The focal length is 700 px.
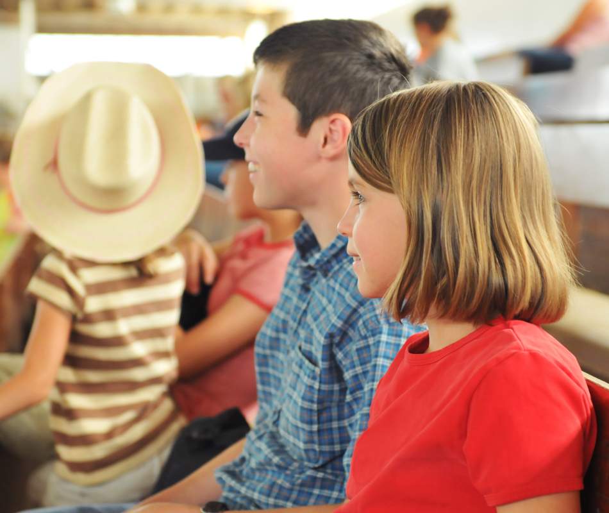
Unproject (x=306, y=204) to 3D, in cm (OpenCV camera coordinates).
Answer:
(0, -8, 110)

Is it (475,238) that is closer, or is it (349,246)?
(475,238)

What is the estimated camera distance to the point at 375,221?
75 centimetres

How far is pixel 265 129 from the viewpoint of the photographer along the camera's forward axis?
3.64 feet

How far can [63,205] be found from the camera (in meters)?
1.49

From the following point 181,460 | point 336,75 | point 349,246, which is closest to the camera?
point 349,246

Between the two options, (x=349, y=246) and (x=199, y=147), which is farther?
(x=199, y=147)

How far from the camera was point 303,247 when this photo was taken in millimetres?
1149

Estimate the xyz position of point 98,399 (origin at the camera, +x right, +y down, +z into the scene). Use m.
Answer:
(-0.41, 0.28, 1.39)

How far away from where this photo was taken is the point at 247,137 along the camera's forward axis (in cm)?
116

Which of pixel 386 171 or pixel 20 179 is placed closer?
pixel 386 171

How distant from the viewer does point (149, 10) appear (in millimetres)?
10453

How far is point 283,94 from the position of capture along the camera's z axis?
1104 mm

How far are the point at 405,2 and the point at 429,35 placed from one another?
14.7ft

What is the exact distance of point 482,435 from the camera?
58 centimetres

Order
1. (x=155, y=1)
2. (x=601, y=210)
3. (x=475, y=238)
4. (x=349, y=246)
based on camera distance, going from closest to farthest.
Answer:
(x=475, y=238), (x=349, y=246), (x=601, y=210), (x=155, y=1)

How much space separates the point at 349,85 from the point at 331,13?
10.4 m

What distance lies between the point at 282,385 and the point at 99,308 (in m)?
0.45

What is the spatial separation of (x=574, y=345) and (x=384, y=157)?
366 mm

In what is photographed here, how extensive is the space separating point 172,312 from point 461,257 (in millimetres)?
927

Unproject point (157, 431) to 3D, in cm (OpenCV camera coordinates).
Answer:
(-31, 36, 146)

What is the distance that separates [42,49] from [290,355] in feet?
34.6

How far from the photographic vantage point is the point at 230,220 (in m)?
2.61
